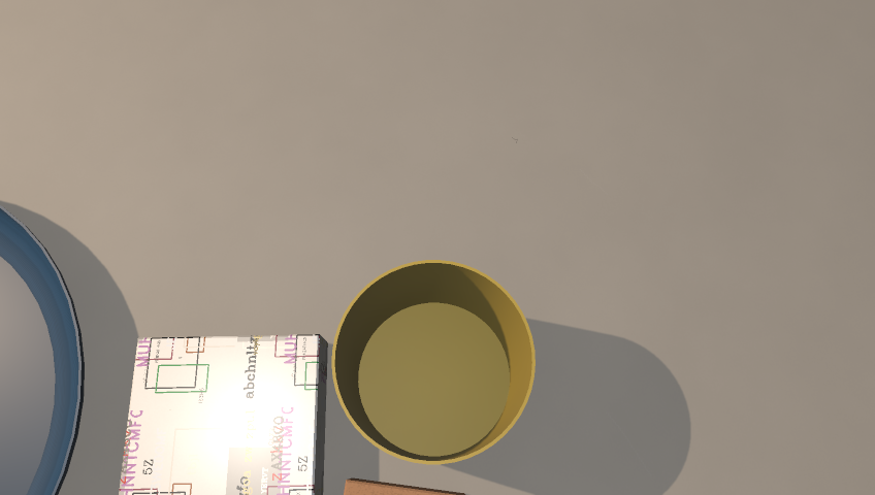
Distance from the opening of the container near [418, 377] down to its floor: 6.0 centimetres
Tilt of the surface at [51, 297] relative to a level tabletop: 25 degrees
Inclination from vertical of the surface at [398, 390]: 90 degrees
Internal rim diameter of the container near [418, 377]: 7.0 centimetres
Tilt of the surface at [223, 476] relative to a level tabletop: 0 degrees
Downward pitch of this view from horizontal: 72 degrees
